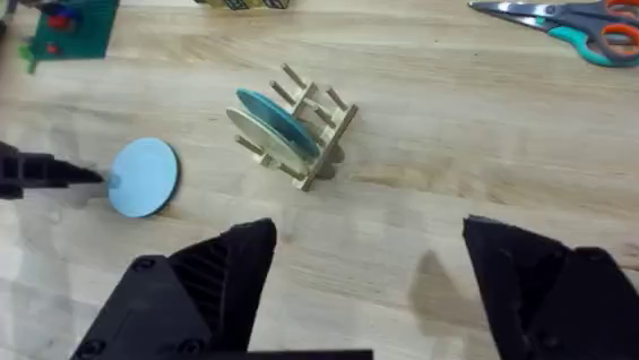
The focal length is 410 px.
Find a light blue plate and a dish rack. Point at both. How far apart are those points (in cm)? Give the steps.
Light blue plate: pixel (144, 176), depth ≈ 58.5 cm
Dish rack: pixel (329, 122), depth ≈ 50.9 cm
Difference across the image ≈ 27.6 cm
Depth difference = 58.5 - 50.9 = 7.6 cm
Straight-line distance = √(difference across the image² + depth difference²) = √(27.6² + 7.6²) = 28.6 cm
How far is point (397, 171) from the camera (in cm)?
49.4
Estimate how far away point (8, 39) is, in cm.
73.0
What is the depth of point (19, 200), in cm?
64.2
